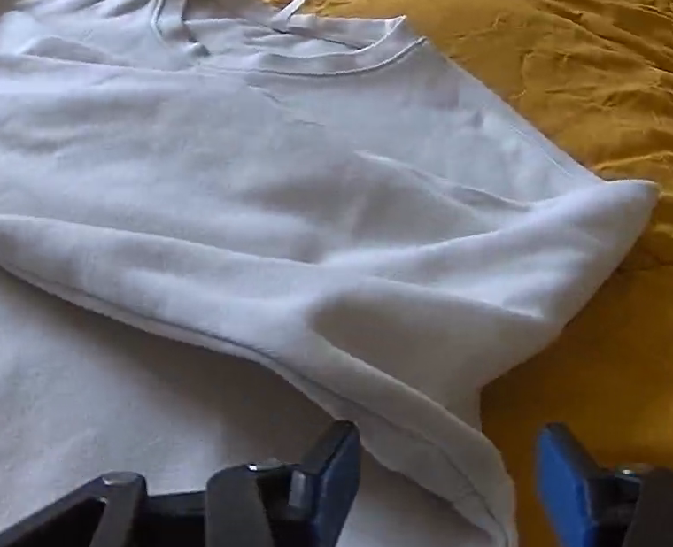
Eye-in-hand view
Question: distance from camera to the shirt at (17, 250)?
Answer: 0.212 m from the camera.

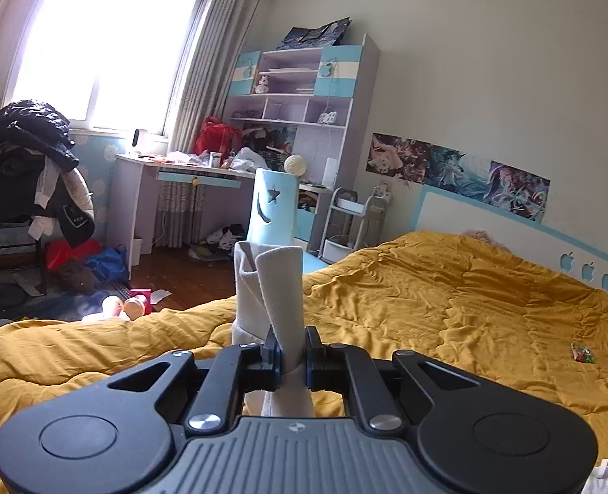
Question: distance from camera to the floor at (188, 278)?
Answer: 1.906 m from the camera.

